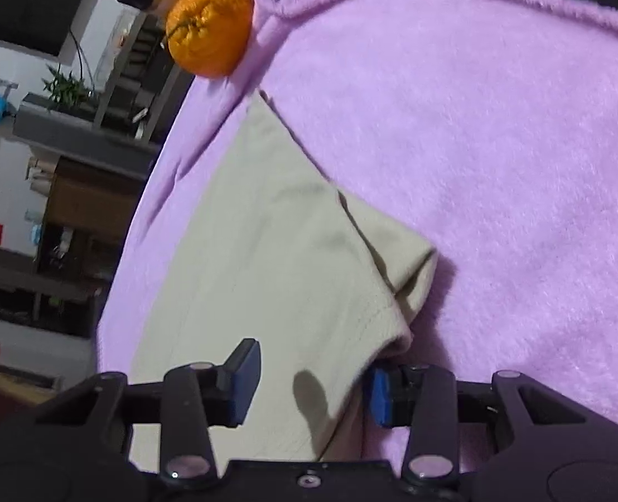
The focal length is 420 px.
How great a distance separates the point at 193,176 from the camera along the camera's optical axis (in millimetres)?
421

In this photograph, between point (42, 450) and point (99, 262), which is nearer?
point (42, 450)

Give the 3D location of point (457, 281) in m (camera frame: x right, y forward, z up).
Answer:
(0.051, 0.136, -0.010)

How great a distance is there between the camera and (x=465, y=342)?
0.416 ft

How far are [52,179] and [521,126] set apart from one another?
8.066ft

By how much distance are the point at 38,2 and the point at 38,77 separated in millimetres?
466

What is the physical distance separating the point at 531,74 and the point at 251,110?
0.219m

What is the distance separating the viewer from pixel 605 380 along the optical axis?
8.5 cm

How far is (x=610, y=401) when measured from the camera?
82 millimetres

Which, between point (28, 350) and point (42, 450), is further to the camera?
point (28, 350)

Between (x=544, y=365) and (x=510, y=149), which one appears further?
(x=510, y=149)

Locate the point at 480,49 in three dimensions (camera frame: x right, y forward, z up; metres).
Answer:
(0.071, 0.147, 0.084)

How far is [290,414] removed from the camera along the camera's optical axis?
6.34 inches

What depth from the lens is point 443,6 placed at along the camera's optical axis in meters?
0.169

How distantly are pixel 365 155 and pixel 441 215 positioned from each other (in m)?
0.061

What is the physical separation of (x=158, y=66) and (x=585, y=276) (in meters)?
2.402

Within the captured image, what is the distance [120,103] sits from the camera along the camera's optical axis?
6.988 ft

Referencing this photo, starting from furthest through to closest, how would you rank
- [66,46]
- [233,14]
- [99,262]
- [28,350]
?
1. [28,350]
2. [99,262]
3. [66,46]
4. [233,14]

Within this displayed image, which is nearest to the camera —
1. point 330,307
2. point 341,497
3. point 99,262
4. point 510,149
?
point 341,497

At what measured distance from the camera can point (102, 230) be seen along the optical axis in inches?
90.58

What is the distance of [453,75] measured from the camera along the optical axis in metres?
0.157

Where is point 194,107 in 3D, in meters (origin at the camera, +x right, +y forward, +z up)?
(-0.148, 0.500, 0.184)

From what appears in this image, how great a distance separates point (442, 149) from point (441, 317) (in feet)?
0.217
